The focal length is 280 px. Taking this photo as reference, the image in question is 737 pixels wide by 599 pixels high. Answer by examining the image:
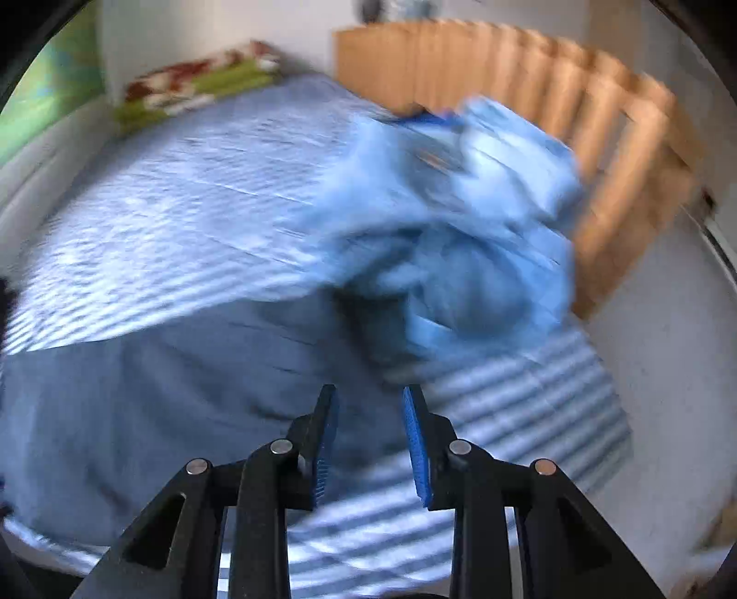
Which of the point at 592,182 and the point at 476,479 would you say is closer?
the point at 476,479

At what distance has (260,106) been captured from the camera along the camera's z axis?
679 millimetres

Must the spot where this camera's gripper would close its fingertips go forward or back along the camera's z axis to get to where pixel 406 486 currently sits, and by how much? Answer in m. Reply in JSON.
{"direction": "forward", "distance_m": 0.034}

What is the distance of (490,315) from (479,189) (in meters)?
0.107

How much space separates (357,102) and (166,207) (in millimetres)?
578

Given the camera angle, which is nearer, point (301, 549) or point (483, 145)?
point (301, 549)

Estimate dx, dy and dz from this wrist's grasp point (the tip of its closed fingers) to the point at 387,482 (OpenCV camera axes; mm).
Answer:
(11, 69, 36)

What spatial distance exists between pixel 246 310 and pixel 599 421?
0.321 meters

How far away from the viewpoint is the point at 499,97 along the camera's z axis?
264 millimetres

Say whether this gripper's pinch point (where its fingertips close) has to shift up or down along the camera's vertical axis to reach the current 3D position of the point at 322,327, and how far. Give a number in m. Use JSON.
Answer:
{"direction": "up", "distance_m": 0.030}

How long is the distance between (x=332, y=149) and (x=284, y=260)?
270 mm

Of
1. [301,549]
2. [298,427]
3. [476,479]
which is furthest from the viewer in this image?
[301,549]

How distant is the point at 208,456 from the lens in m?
0.165

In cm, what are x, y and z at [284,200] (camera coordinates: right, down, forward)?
(-10.5, -15.0, 33.2)

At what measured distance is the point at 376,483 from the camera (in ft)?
0.540

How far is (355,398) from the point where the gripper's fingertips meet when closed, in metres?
0.064

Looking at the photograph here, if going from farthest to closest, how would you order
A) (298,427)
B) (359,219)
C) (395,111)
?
(395,111) > (359,219) > (298,427)

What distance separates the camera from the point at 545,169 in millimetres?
194

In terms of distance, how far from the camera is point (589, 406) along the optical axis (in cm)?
18.4

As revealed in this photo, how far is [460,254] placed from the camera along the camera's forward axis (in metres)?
0.208

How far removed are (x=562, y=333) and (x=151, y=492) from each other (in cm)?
37.8

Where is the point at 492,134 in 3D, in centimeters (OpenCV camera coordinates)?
(12.8, -19.0, 23.2)

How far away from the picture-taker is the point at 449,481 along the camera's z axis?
67 mm

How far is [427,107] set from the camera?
1.404ft

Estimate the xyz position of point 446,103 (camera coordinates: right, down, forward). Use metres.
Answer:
(0.133, -0.364, 0.373)

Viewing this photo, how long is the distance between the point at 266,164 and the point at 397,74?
0.388m

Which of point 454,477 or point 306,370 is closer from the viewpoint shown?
point 454,477
